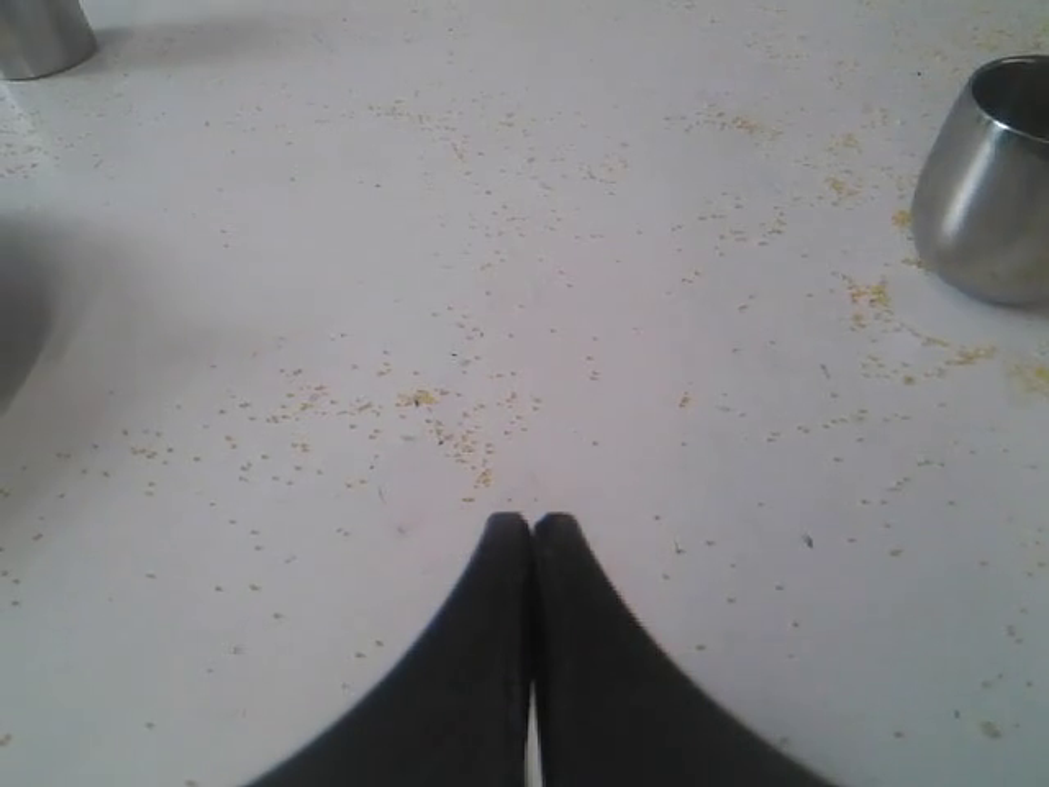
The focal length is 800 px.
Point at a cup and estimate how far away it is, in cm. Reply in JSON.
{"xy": [980, 197], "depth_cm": 29.8}
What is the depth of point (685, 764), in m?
0.061
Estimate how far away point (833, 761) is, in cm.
20.8
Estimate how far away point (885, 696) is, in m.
0.220
